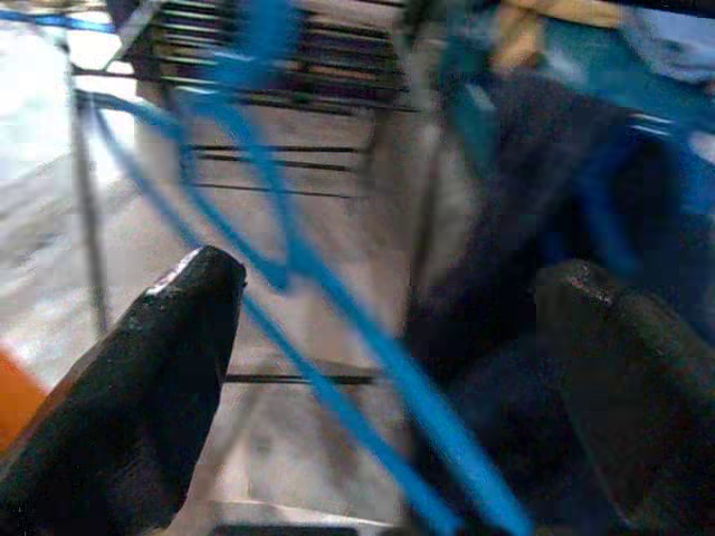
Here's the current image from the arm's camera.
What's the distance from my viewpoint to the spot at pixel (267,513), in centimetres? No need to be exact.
about 75 cm
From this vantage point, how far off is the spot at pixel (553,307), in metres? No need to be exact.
about 0.09 m
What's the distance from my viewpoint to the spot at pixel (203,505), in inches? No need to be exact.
about 29 in
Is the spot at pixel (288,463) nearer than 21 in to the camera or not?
no
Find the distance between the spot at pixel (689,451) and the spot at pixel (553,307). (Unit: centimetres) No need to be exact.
about 4 cm
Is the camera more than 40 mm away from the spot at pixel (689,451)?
yes
